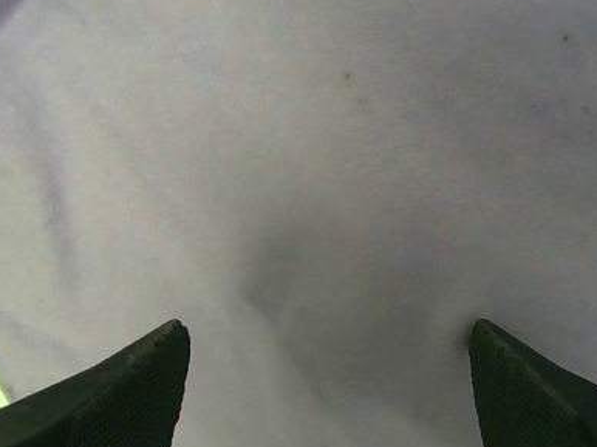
**Question:** How far does the spot at pixel (282, 308) lie from the point of view of this shot?
**Answer:** 0.170 metres

**Question:** How far back from the lens is the spot at pixel (320, 307)?
**Answer:** 0.165 metres

**Question:** Tell me which of the spot at pixel (446, 211) and the spot at pixel (20, 423) sits nearer to the lens.
**Answer:** the spot at pixel (20, 423)

